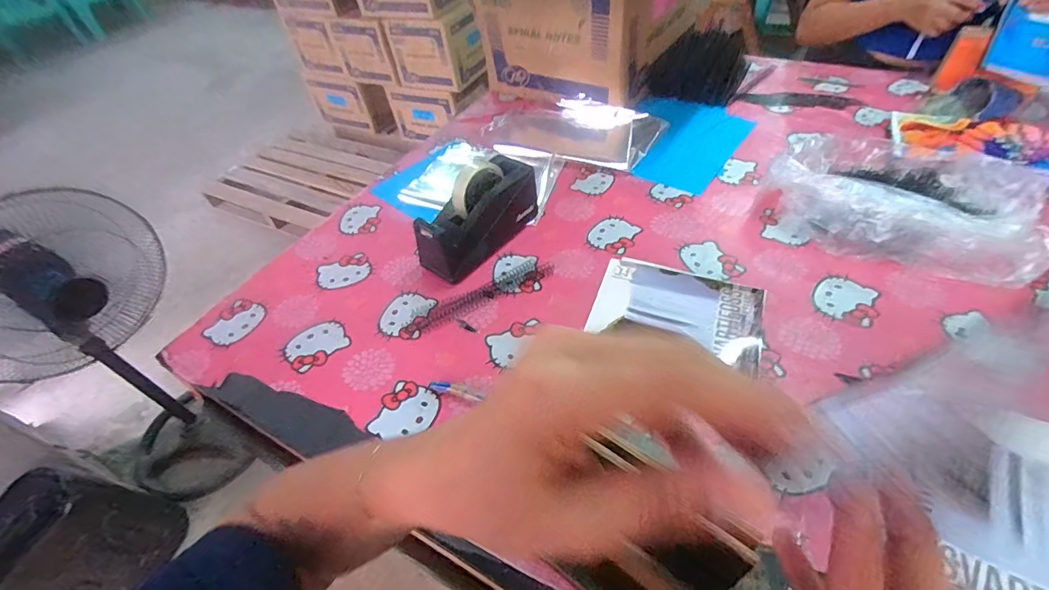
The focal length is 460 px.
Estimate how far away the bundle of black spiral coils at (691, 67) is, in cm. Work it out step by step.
Opposite edges: (649, 68), (748, 68)
Real size ≈ 21.5 cm
Size in the image = 748 - 649 = 99 px
Distance from the camera = focal length · real size / size in the image = 460 · 21.5 / 99 = 99.9 cm
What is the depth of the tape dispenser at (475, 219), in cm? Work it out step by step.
Opposite edges: (424, 268), (528, 165)
Real size ≈ 21.5 cm
Size in the image = √((528 - 424)² + (268 - 165)²) = 146 px
Distance from the camera = focal length · real size / size in the image = 460 · 21.5 / 146 = 67.7 cm
